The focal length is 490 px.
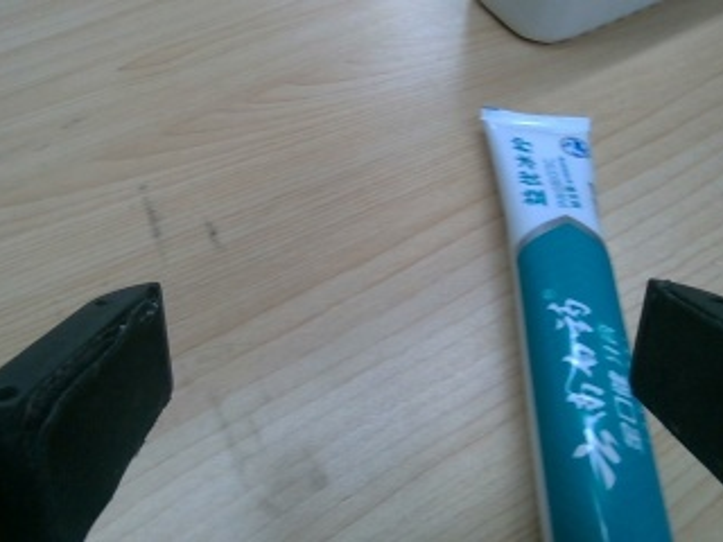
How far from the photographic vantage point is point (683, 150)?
0.688 ft

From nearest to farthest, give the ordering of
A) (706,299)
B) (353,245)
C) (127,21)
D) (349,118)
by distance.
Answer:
(706,299)
(353,245)
(349,118)
(127,21)

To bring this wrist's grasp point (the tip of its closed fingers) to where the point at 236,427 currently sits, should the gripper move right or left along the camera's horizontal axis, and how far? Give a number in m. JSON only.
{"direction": "left", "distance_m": 0.047}

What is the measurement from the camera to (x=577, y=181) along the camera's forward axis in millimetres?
184

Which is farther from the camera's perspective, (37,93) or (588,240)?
(37,93)

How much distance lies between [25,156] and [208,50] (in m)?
0.102

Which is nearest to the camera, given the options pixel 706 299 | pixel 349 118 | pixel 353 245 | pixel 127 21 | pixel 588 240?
pixel 706 299

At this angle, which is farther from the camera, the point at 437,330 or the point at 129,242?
the point at 129,242

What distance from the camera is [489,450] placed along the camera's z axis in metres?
0.153

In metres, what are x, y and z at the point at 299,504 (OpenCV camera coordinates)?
(-0.019, 0.071, 0.147)

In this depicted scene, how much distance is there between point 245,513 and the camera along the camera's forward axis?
146 millimetres

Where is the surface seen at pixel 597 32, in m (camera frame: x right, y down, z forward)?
(0.118, -0.120, 0.247)

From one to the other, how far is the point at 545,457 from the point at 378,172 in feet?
0.412

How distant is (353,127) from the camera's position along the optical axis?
0.221 m

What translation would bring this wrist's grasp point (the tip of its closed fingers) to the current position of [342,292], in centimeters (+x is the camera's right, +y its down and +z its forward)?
(-1.4, 0.0, 6.8)

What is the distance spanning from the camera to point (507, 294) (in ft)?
0.588

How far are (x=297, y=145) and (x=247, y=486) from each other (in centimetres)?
13.9

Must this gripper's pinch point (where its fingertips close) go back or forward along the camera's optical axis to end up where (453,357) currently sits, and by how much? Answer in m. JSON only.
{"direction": "forward", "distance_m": 0.054}

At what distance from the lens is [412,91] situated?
0.757 ft

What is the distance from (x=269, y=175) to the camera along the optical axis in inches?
8.24

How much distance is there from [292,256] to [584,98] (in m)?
0.152

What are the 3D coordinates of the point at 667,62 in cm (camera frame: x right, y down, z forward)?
(14.5, -9.9, 23.5)

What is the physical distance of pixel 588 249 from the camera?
16.4 centimetres

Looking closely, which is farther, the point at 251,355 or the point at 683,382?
the point at 251,355

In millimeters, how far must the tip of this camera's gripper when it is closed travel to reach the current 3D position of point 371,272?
72

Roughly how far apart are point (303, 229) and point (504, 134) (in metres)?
0.090

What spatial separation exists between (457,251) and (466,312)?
2.6 centimetres
